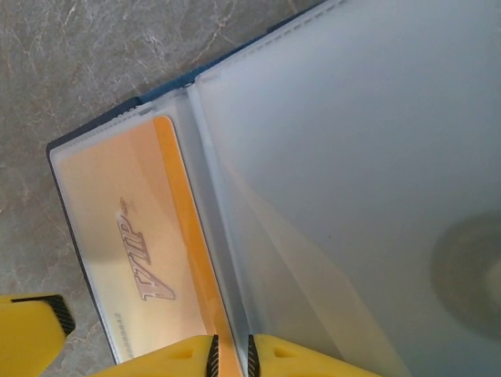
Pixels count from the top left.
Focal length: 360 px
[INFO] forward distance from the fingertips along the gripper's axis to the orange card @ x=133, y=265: 2.6 centimeters.
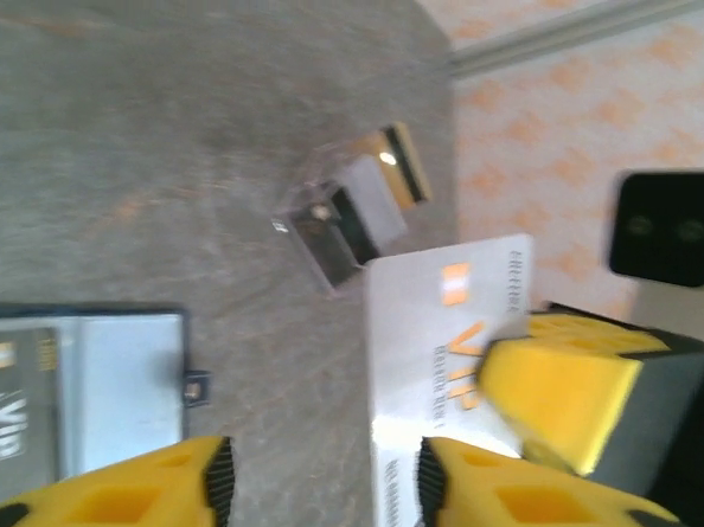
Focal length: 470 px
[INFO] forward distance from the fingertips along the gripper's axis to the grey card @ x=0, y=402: 9.5 centimeters.
